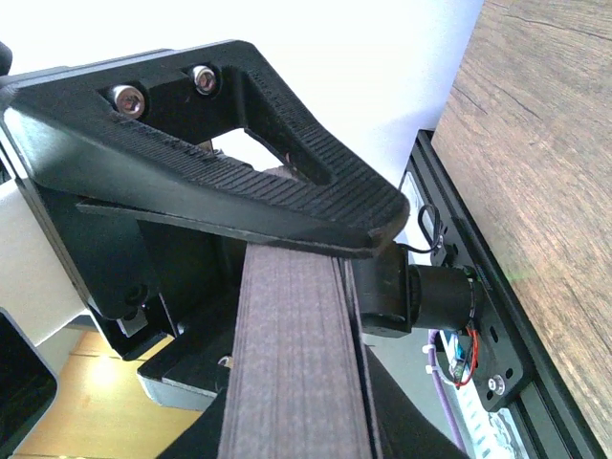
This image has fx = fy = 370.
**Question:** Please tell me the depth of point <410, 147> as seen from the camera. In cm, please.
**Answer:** 61cm

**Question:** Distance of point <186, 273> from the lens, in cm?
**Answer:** 13cm

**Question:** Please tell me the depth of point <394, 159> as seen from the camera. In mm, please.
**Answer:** 628mm

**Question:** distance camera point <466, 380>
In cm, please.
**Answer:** 35cm

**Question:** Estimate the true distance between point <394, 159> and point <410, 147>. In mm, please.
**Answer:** 32mm

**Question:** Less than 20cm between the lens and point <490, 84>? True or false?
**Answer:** false

